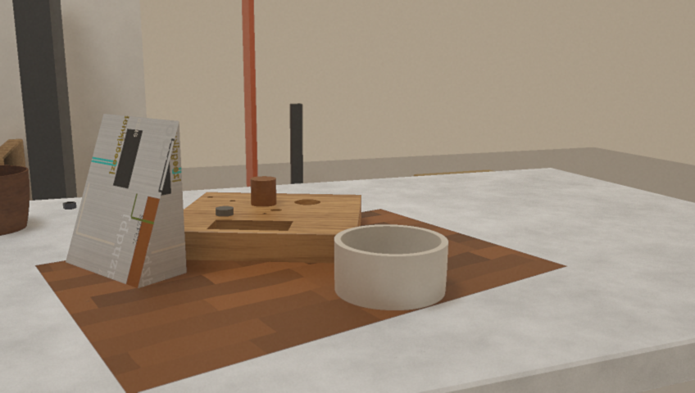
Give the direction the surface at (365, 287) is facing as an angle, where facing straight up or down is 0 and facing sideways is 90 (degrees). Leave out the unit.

89

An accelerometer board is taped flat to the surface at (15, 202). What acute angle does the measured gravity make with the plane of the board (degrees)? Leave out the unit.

6

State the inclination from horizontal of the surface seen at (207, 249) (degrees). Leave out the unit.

90

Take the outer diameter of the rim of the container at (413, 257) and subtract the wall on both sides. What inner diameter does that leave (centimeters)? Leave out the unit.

8

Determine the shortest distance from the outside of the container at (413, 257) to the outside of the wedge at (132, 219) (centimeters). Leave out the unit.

12

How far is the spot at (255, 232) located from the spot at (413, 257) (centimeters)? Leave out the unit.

16

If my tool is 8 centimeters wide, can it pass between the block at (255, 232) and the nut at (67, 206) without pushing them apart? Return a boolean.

True

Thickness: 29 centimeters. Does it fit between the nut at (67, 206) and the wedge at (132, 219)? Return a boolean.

False

